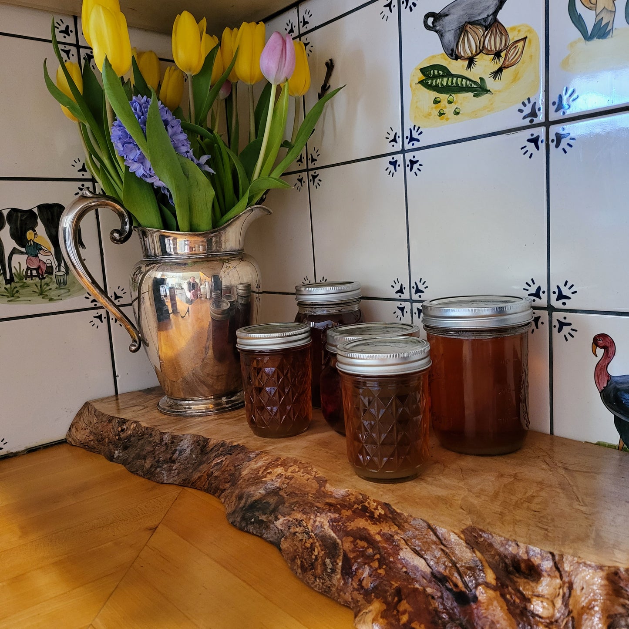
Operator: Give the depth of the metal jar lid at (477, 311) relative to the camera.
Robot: 0.680 metres.
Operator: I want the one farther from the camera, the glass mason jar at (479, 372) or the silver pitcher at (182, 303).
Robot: The silver pitcher.
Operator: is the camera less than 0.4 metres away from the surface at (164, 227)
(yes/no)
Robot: No.
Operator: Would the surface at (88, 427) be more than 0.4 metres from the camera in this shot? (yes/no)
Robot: Yes.
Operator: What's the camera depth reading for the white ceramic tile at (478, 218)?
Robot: 0.760 metres.
